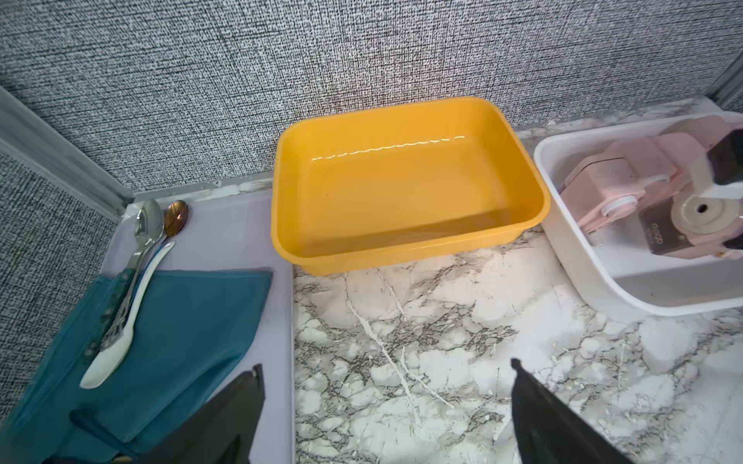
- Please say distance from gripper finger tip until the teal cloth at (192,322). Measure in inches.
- roughly 13.0 inches
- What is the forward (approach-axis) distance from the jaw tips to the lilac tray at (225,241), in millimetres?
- roughly 277 millimetres
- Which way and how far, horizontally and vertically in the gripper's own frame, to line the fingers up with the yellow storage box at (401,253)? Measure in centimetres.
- right: 2.5 centimetres; down: 6.3 centimetres
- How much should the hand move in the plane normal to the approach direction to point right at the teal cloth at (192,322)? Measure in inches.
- left: 9.2 inches; down: 5.8 inches
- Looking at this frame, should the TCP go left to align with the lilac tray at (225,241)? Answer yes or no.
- yes
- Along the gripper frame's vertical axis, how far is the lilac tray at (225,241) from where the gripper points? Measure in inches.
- down: 3.6 inches
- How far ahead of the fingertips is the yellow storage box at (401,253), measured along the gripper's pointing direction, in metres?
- roughly 0.195 metres
